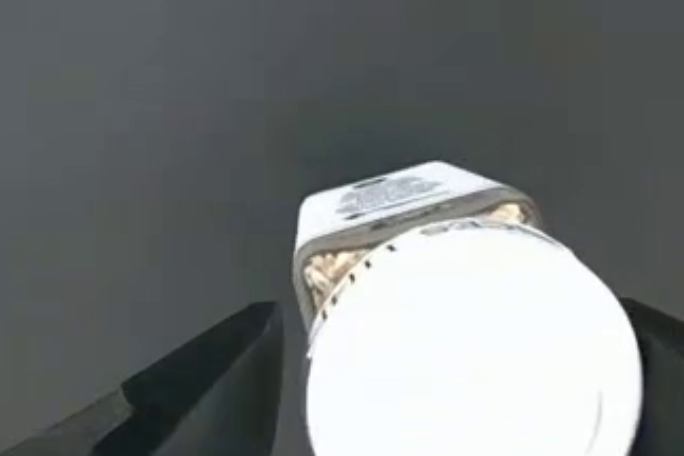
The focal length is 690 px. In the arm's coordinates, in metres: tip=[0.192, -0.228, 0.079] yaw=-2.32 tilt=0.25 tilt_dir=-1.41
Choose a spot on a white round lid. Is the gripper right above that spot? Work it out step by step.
White round lid: at (476, 389)
Where the gripper would land: (434, 335)
Error right in the picture ~ -0.001 m
Error up in the picture ~ 0.001 m
Picture right, in the arm's axes = (cos(yaw), sin(yaw)) = (cos(-2.32), sin(-2.32)) = (-0.681, -0.732)
Picture up, in the arm's axes = (-sin(yaw), cos(yaw)) = (0.732, -0.681)
Move = error right * picture right + error up * picture up = -0.001 * (-0.681, -0.732) + 0.001 * (0.732, -0.681) = (0.001, 0.000) m
Goal = tip + move = (0.192, -0.228) + (0.001, 0.000) = (0.193, -0.228) m
Length of the move = sqrt(0.001**2 + 0.000**2) = 0.001 m
Lined up (within 0.02 m)? 0.001 < 0.02, so yes
